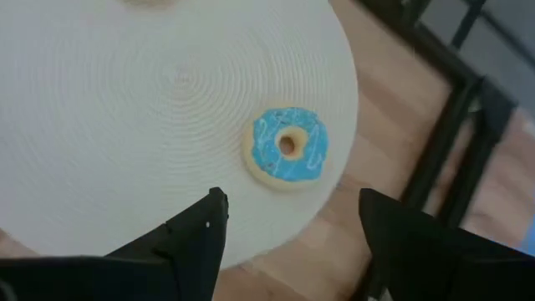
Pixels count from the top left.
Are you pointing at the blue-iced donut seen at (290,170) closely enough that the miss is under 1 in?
no
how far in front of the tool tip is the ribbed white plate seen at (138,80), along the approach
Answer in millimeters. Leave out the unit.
159
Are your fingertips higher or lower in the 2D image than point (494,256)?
higher
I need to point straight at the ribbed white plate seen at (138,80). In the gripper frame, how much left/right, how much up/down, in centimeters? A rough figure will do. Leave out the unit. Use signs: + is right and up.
[-13, 3]
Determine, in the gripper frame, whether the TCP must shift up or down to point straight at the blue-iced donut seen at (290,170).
down
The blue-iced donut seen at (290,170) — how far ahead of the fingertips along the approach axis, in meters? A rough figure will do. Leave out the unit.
0.13
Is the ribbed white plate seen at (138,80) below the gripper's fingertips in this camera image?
no
